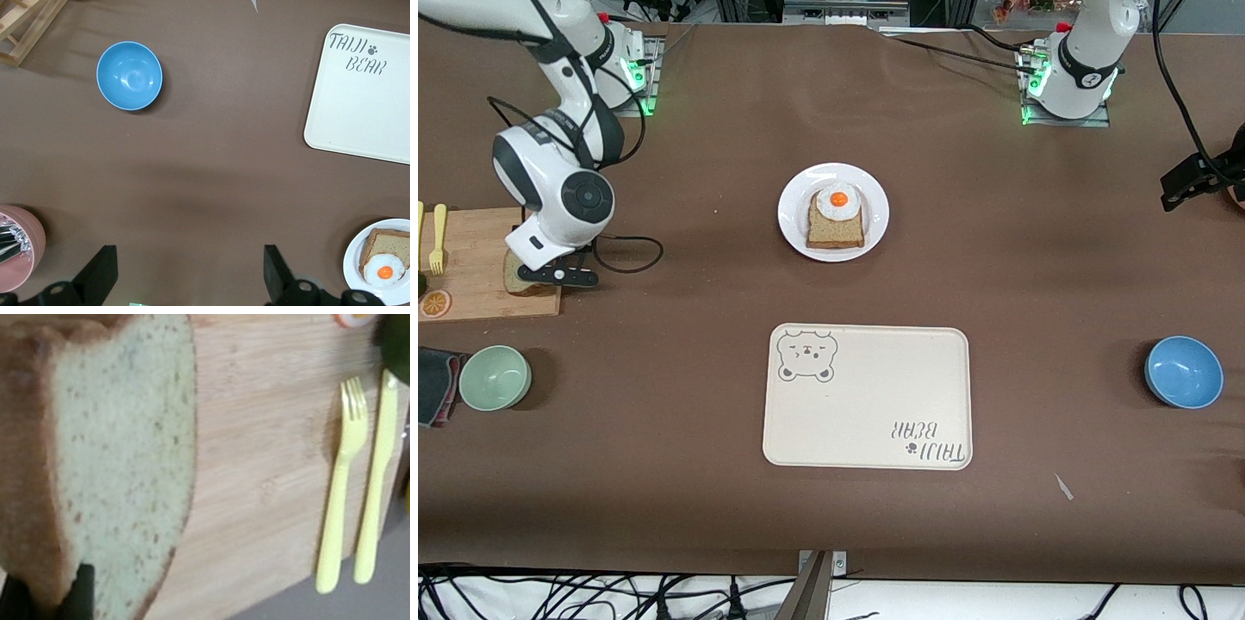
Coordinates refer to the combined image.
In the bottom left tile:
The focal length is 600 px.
Work out how far the wooden cutting board at (x=244, y=365) is from the camera's viewpoint. Measure in cm. Format: JSON Answer: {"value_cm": 30.8}
If I drew a straight line from the point at (x=102, y=562) to the wooden cutting board at (x=244, y=365), how long would it be in cm? Format: JSON Answer: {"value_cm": 16.3}
I need to know if the point at (x=386, y=511) is closer than 80 cm to the camera. Format: JSON Answer: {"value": true}
I'm checking: the point at (x=102, y=562) further than 8 cm from the camera? Format: JSON Answer: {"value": true}
